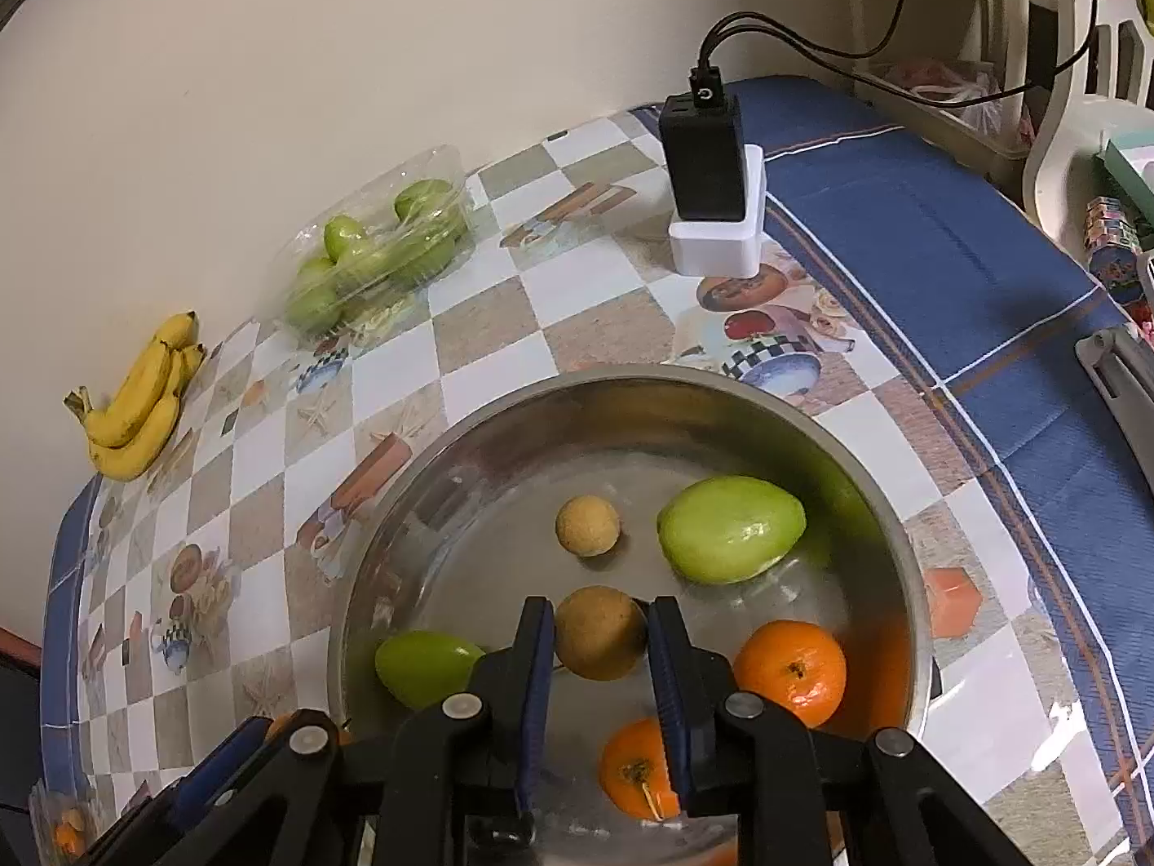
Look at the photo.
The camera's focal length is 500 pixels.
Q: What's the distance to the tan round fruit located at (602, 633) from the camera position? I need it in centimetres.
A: 12.6 cm
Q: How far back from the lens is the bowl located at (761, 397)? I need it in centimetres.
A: 18.7 cm
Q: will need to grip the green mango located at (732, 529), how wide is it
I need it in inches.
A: 2.1 in
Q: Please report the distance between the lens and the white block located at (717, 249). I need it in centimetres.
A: 24.7 cm
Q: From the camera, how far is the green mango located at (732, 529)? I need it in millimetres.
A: 168 mm
